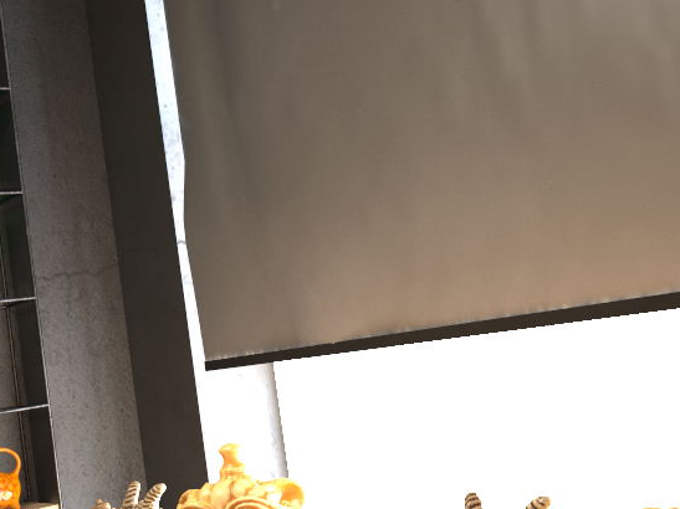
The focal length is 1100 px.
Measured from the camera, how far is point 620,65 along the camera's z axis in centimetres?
197

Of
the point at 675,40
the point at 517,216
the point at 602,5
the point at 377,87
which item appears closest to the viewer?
the point at 675,40

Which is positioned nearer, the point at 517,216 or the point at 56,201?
the point at 517,216

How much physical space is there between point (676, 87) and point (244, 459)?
2.04m

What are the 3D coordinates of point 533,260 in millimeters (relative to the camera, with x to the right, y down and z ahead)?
(392, 11, 2203)

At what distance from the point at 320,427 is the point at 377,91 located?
190cm

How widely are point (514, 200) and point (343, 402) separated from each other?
2.14 m

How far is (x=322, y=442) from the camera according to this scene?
13.6 feet

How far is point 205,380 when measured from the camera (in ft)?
11.2

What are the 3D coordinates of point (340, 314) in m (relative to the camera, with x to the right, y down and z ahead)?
(0.00, 0.15, 2.75)

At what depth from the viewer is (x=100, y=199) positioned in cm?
379

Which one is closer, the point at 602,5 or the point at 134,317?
the point at 602,5

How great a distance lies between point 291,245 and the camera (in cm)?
287

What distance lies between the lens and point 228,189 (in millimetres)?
3161

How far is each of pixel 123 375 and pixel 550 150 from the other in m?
2.06

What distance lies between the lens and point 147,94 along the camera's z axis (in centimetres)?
353

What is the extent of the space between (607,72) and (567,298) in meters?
0.45

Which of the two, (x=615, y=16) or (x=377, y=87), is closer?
(x=615, y=16)

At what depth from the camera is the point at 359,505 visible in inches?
166

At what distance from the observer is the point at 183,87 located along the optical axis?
11.0 feet

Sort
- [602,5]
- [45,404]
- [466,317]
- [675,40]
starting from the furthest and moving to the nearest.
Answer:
[45,404] → [466,317] → [602,5] → [675,40]

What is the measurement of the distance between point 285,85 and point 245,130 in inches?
9.3

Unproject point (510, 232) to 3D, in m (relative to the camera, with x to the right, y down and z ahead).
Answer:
(0.35, -0.05, 2.25)
